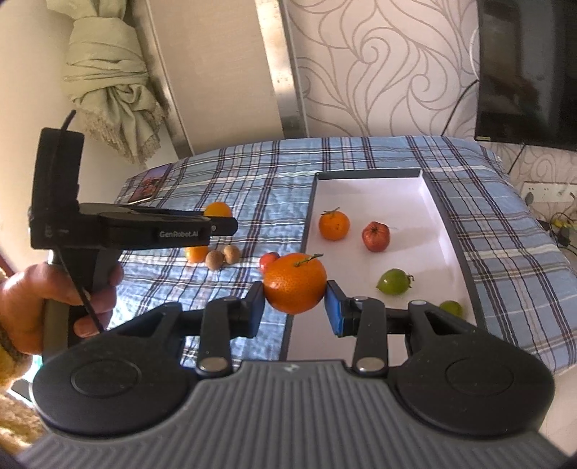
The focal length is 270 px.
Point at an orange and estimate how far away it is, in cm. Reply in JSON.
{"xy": [295, 280], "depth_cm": 12.6}
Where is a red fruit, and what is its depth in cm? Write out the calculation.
Pixel: (375, 235)
Edges: (376, 221), (376, 251)
Span in pixels = 251 - 221 = 30 px
Actual span ≈ 3.5 cm
Depth = focal length · actual span / span in pixels = 270 · 3.5 / 30 = 31.5 cm
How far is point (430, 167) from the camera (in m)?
0.443
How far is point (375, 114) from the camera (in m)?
0.637
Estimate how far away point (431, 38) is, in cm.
47.0
